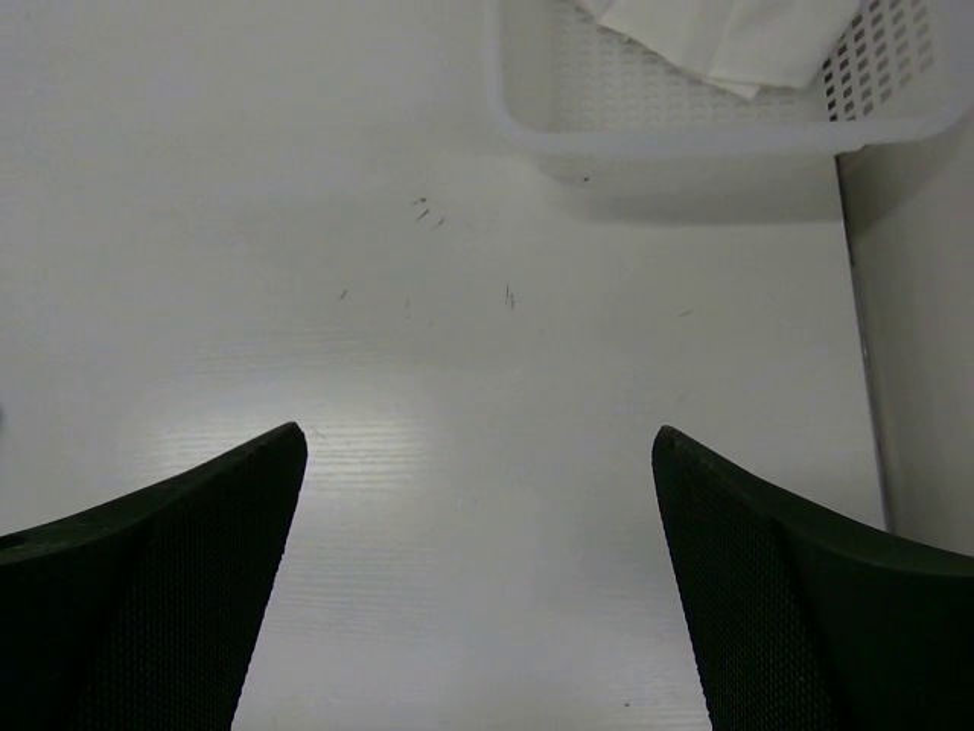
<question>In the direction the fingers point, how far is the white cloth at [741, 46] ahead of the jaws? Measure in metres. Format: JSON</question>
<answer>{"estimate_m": 0.35}</answer>
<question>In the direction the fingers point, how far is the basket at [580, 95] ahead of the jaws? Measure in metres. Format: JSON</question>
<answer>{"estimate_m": 0.35}</answer>
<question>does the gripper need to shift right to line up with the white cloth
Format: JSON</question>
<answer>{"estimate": true}</answer>
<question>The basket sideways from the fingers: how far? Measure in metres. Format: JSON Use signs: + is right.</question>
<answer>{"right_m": 0.06}</answer>
